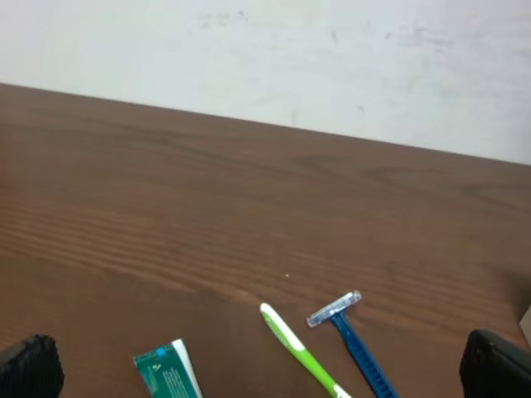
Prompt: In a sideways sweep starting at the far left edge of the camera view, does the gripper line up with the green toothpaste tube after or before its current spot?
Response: Before

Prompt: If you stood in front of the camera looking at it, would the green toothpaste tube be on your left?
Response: No

